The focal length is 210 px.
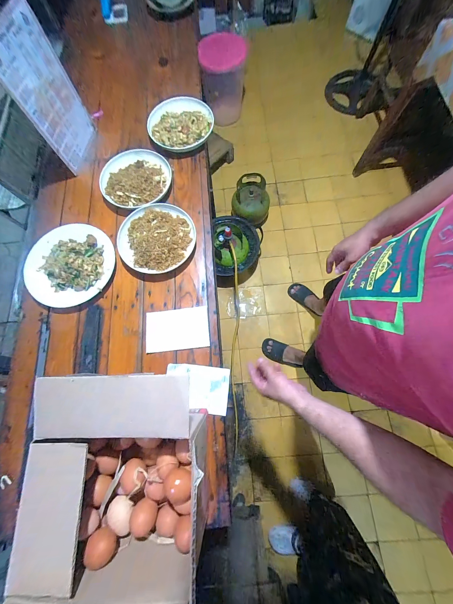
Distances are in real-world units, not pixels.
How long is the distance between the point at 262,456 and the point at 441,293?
1262mm

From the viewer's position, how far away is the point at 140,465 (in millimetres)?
363

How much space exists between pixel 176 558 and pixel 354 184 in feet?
6.633

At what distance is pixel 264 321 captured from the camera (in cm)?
130.7

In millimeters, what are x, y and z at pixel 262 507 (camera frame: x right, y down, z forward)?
(182, 1029, 1060)

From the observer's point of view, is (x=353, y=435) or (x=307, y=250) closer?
(x=353, y=435)

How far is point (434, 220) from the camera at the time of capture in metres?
0.240

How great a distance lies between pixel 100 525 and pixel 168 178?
809mm

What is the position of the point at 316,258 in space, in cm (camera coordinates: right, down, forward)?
(59.5, -28.5, 139.3)

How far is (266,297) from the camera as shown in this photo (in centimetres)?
134.2

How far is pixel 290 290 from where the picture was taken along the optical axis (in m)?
1.323

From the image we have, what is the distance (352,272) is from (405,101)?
4.509ft

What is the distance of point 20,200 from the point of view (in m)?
1.839

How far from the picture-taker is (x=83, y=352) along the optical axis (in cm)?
53.1

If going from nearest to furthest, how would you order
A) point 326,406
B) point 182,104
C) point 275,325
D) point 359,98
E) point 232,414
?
point 326,406 < point 182,104 < point 232,414 < point 275,325 < point 359,98

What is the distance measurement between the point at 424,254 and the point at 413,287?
38mm

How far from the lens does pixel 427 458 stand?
1.002 feet

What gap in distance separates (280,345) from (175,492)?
39.32 inches

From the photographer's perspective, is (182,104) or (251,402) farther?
(251,402)

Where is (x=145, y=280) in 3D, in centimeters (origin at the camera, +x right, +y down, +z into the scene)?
(-22.4, -5.9, 58.3)

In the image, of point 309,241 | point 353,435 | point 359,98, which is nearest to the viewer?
point 353,435

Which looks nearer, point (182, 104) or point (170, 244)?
point (170, 244)

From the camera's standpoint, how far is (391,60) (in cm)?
153.1
